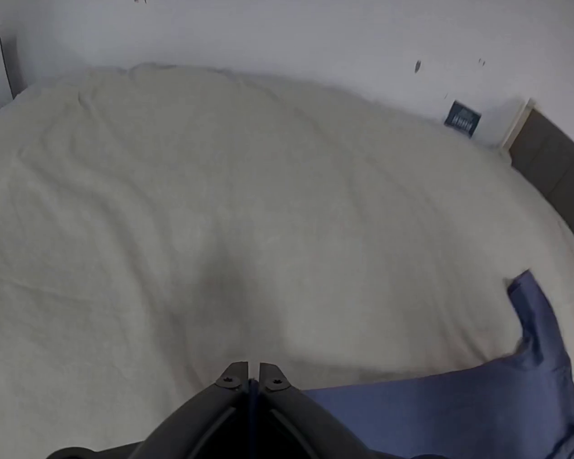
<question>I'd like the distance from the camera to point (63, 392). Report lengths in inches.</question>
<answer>The distance from the camera to point (63, 392) comes out to 4.8in.</answer>
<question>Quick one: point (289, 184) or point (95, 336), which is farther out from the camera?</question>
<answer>Comparing point (95, 336) with point (289, 184), the object at greater depth is point (289, 184).</answer>
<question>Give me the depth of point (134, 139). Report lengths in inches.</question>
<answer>Looking through the camera, point (134, 139) is about 13.6in away.</answer>
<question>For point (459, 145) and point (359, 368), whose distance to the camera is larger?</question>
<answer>From the camera's viewpoint, the farther of point (459, 145) and point (359, 368) is point (459, 145).</answer>
